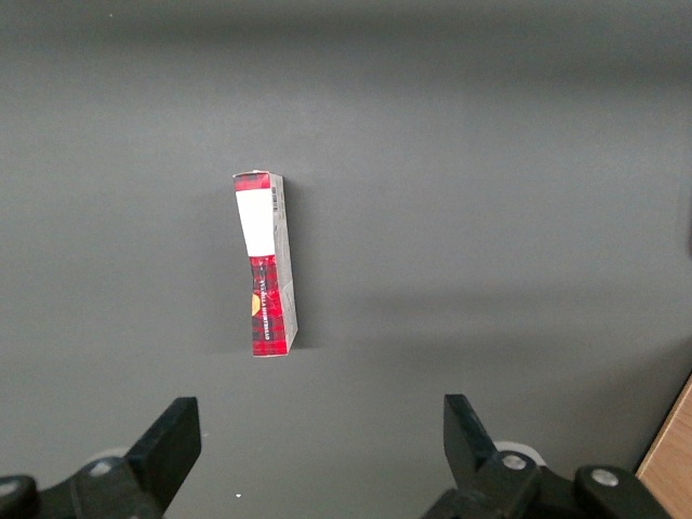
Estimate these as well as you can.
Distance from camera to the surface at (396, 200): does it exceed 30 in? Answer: No
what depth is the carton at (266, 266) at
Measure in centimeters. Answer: 46.7 cm
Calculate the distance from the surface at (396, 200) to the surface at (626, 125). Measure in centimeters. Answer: 29.7 cm
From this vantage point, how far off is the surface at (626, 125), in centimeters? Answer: 51.3 cm
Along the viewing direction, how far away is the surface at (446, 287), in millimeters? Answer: 552 mm
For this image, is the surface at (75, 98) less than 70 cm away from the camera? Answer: Yes
